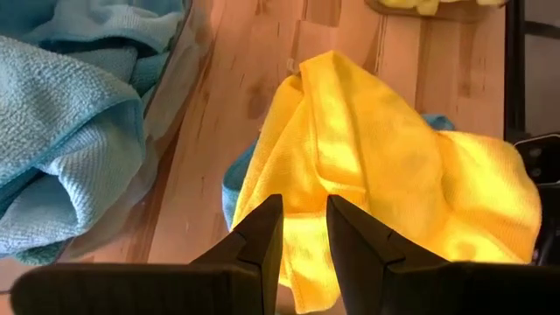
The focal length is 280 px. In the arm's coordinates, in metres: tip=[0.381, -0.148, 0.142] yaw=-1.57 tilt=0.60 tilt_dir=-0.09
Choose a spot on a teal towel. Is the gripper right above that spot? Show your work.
Teal towel: pixel (234, 178)
Spot straight below the gripper: (287, 221)
Gap right in the image ≈ -0.045 m
Gap up in the image ≈ 0.038 m
Image right, in the arm's axes = (cos(yaw), sin(yaw)) = (cos(-1.57), sin(-1.57)) = (0.001, -1.000)
Image up, in the arm's axes = (-sin(yaw), cos(yaw)) = (1.000, 0.001)
Move = gap right × image right + gap up × image up = -0.045 × (0.001, -1.000) + 0.038 × (1.000, 0.001) = (0.038, 0.045) m
Goal = tip + move = (0.381, -0.148) + (0.038, 0.045) = (0.419, -0.103) m
Length of the move = √(0.038² + 0.045²) = 0.059 m
Lined up (within 0.02 m)? 0.059 ≥ 0.02, so no
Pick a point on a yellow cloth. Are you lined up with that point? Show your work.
Yellow cloth: pixel (348, 144)
Spot straight below the gripper: (287, 221)
Gap right in the image ≈ 0.049 m
Gap up in the image ≈ 0.060 m
Image right, in the arm's axes = (cos(yaw), sin(yaw)) = (cos(-1.57), sin(-1.57)) = (0.001, -1.000)
Image up, in the arm's axes = (-sin(yaw), cos(yaw)) = (1.000, 0.001)
Move = gap right × image right + gap up × image up = 0.049 × (0.001, -1.000) + 0.060 × (1.000, 0.001) = (0.060, -0.049) m
Goal = tip + move = (0.381, -0.148) + (0.060, -0.049) = (0.441, -0.197) m
Length of the move = √(0.060² + (-0.049)²) = 0.077 m
Lined up (within 0.02 m)? 0.077 ≥ 0.02, so no
